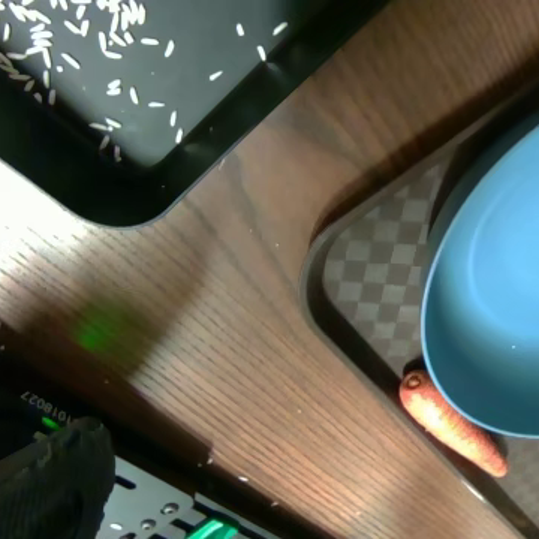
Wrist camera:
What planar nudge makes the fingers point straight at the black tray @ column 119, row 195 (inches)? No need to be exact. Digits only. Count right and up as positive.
-3, 1
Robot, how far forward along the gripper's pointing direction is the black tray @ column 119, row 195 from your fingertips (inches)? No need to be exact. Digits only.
5
